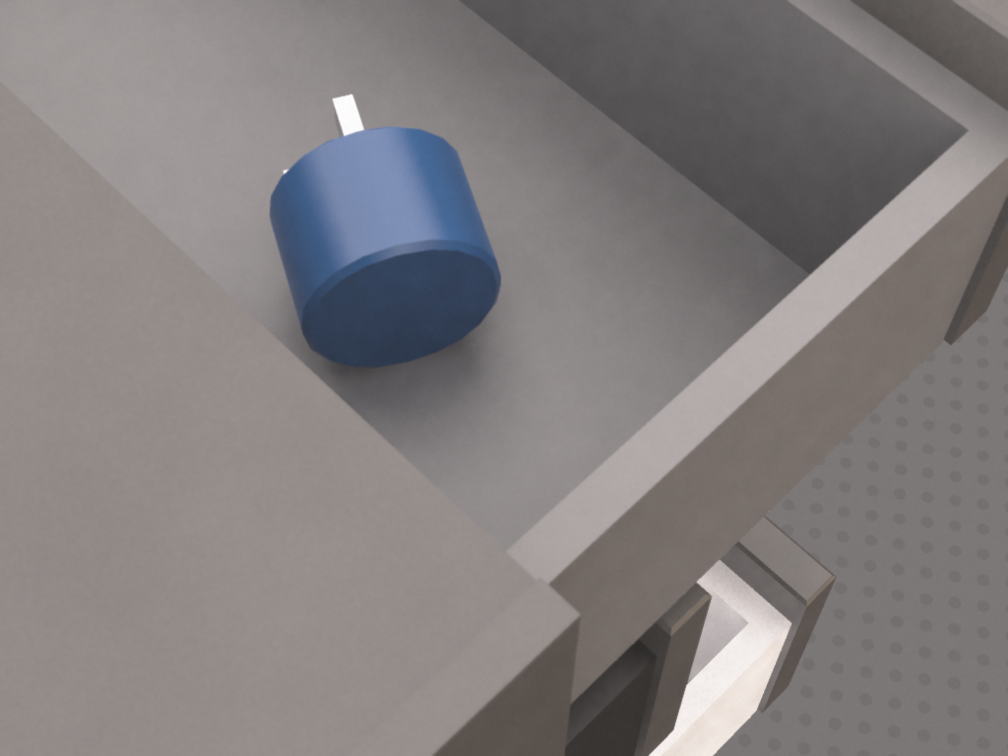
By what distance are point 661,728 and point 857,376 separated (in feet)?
0.387

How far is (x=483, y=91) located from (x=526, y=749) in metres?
0.178

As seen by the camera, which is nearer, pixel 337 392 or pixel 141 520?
pixel 141 520

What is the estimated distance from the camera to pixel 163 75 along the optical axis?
1.258 ft

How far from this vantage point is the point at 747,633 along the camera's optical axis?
1.478 ft

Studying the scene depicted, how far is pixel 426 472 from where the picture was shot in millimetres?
335

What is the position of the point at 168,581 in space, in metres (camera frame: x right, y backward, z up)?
(-0.044, -0.223, -0.026)

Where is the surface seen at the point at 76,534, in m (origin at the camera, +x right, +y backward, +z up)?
(-0.057, -0.226, -0.021)

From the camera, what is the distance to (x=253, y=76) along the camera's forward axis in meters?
0.383

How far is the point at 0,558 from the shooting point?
0.736ft

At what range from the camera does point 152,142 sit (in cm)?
37.4

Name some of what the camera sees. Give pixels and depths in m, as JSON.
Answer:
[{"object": "plug", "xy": [382, 244], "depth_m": 0.312}]

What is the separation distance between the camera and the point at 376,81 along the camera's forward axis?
383 mm

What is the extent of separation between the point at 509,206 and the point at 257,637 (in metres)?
0.166

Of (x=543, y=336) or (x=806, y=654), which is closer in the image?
(x=543, y=336)

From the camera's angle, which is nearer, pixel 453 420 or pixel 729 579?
pixel 453 420

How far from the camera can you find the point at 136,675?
21.6 cm

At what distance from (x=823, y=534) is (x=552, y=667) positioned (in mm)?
551
